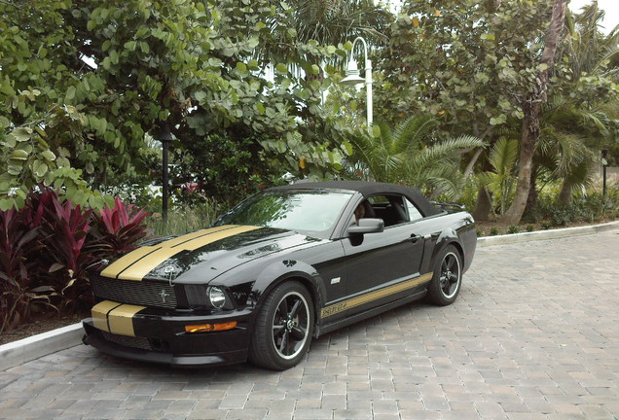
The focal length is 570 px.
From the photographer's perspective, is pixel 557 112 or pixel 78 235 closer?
pixel 78 235

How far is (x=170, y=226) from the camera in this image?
332 inches

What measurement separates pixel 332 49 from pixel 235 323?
5.88 meters

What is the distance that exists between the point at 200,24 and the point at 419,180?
5721 millimetres

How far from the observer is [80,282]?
5605mm

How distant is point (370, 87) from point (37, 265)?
8900mm

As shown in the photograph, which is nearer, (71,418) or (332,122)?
(71,418)

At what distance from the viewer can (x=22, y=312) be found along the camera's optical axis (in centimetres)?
534

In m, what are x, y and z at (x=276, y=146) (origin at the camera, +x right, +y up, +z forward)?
(-0.50, 0.98, 8.75)

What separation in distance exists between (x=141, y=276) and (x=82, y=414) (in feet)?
3.38

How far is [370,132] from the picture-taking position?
35.3ft

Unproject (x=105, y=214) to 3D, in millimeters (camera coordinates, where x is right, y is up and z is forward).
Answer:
(-2108, -45, 5902)

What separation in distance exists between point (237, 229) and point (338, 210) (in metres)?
0.96

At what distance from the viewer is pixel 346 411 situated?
3719 millimetres

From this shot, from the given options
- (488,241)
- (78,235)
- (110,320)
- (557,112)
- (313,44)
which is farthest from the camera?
(557,112)

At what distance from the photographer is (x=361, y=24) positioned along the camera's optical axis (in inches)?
801

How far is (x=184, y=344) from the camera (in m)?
4.09

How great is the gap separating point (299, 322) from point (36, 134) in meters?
3.00

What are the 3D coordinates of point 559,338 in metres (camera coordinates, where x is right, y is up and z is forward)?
(2.34, -1.21, 5.36)

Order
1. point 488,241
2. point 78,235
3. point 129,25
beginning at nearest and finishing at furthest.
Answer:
1. point 78,235
2. point 129,25
3. point 488,241

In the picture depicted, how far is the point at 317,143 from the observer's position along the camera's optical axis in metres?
9.34

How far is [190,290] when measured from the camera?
4.14m

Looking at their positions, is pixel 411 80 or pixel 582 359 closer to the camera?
pixel 582 359
